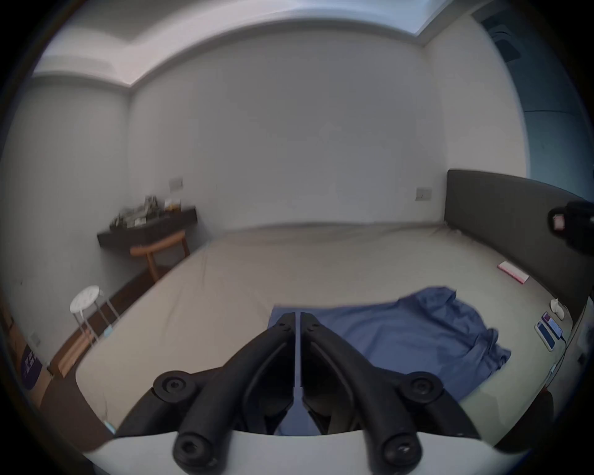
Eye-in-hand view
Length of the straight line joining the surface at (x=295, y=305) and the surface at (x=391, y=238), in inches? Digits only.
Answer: 31.8
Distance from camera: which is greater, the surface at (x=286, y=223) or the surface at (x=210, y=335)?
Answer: surface at (x=286, y=223)
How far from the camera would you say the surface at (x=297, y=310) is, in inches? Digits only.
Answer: 20.5
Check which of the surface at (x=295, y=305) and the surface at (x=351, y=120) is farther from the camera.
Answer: surface at (x=351, y=120)
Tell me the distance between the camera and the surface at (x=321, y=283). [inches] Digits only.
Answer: 25.7
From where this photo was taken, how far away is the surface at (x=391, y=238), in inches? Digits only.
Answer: 40.5
